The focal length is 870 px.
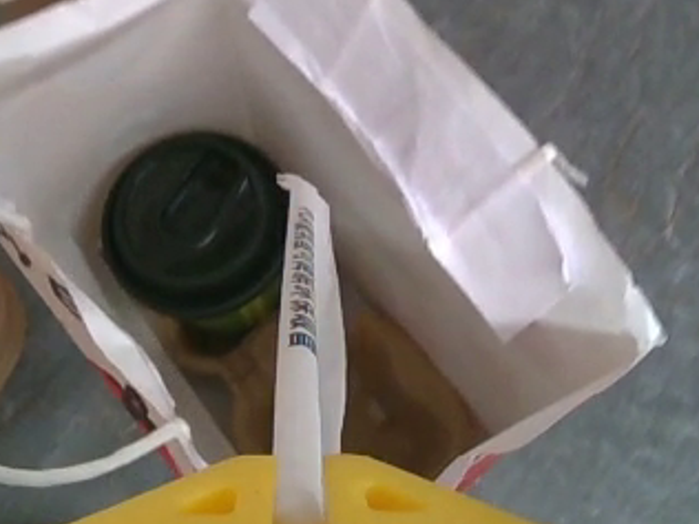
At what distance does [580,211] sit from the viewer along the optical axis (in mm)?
256

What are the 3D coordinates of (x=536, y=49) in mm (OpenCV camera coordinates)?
(122, -139, 565)

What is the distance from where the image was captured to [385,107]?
29.6 cm

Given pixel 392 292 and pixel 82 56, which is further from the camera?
pixel 392 292

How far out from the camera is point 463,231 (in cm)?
28.4

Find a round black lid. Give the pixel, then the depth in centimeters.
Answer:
[189,213], 38.4 centimeters

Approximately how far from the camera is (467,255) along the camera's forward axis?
285mm

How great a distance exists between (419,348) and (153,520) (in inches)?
15.26

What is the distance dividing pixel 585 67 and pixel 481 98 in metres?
0.321

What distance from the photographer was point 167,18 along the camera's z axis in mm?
309

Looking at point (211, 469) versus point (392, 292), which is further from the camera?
point (392, 292)

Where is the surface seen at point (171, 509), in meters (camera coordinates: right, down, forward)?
(-0.016, 0.022, 0.078)

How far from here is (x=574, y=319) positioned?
262 mm

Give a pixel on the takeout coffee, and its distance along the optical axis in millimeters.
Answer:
[228, 312], 385 millimeters

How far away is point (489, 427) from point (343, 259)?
0.113m

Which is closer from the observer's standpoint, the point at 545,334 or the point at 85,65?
the point at 545,334

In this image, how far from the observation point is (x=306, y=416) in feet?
0.320

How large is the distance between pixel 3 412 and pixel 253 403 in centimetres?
14.6

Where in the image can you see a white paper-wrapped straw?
[304,328]

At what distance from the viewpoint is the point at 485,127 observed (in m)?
0.271
